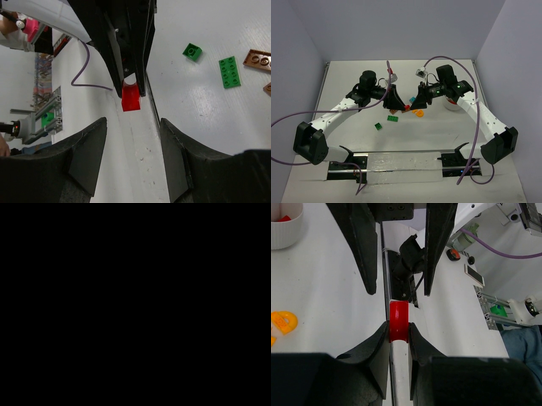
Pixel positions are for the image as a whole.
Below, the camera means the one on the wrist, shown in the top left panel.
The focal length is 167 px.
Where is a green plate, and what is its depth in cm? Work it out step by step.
Location: (229, 72)
Endpoints: (226, 58), (232, 87)
Apparent size = √((232 − 226)² + (87 − 58)²) = 30 px
Physical size ≈ 6.5 cm
Depth = focal length × physical size ÷ apparent size = 167 × 6.5 ÷ 30 = 36.2 cm
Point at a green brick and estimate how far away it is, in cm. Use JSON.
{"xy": [192, 51], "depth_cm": 39.7}
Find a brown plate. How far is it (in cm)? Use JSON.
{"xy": [259, 60], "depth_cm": 31.9}
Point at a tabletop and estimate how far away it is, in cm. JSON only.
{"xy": [203, 122], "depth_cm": 37.5}
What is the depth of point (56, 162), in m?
0.06
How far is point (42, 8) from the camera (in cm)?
36.9
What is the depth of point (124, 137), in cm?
52.9
